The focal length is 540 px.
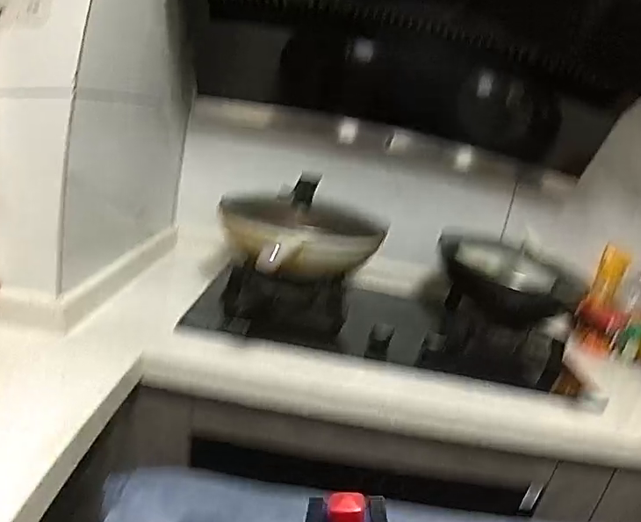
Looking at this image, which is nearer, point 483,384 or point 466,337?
point 483,384

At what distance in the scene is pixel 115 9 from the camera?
28.00 inches

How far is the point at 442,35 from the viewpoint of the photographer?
971 millimetres

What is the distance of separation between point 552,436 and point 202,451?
547 mm

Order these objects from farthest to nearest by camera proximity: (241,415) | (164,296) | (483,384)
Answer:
1. (164,296)
2. (483,384)
3. (241,415)

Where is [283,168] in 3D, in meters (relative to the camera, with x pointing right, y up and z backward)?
(-0.087, 0.220, -1.260)

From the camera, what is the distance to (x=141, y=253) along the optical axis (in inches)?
41.67

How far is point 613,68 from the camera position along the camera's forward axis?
2.750 feet

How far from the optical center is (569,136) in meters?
1.066

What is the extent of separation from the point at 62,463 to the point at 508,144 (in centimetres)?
103.7

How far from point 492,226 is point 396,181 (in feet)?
0.838

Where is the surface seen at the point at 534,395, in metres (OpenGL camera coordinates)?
(0.364, -0.219, -0.845)

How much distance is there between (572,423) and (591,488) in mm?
136

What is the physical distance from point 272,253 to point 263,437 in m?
0.301

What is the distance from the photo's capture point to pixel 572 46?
834mm

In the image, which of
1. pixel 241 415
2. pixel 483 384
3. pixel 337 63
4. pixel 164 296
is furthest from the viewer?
pixel 337 63

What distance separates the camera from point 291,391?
0.739 meters

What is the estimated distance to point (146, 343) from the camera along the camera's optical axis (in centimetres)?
77.4

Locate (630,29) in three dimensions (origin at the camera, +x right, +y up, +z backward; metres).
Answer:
(0.528, 0.441, -0.784)

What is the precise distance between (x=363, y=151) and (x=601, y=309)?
2.207 ft

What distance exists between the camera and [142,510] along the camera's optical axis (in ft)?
1.658

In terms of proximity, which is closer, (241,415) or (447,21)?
(241,415)

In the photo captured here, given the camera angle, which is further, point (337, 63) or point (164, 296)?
point (337, 63)
